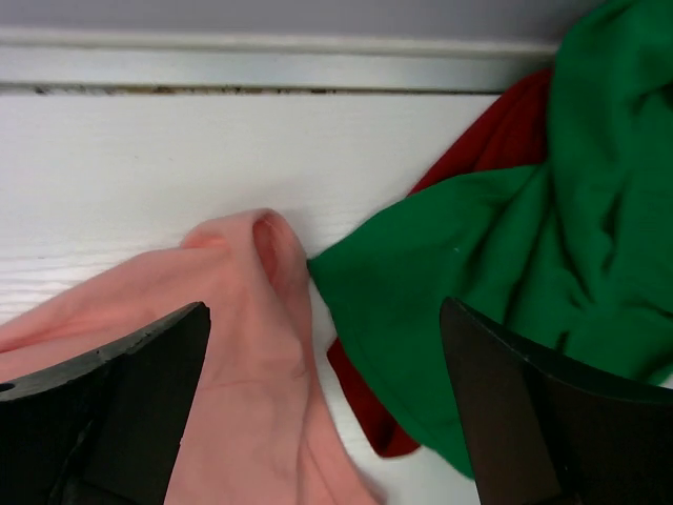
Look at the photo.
Q1. Is the point at 98,159 less than 10cm from the camera?
Options: No | Yes
A1. No

Q2. Guess how far the rail @ 264,65 is from the lens.
Options: 51cm | 5cm | 24cm | 11cm
A2. 24cm

Q3. From where this photo was taken, how far away is the point at 138,148?
Options: 43cm | 12cm | 23cm
A3. 23cm

Q4. From where this photo was taken, how far away is the point at 521,451?
Options: 8cm | 5cm | 15cm
A4. 8cm

